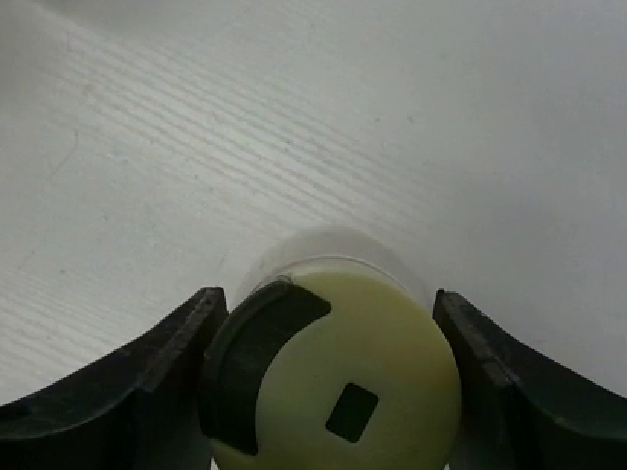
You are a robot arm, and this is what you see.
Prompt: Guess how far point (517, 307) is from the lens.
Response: Around 21.1cm.

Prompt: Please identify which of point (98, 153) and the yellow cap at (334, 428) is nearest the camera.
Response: The yellow cap at (334, 428).

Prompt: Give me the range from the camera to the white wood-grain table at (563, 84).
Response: Around 21.2cm.

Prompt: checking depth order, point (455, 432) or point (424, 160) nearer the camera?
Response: Point (455, 432).

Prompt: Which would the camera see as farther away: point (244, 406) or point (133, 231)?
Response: Point (133, 231).

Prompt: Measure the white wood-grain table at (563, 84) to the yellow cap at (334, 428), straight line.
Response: Around 16.3cm.

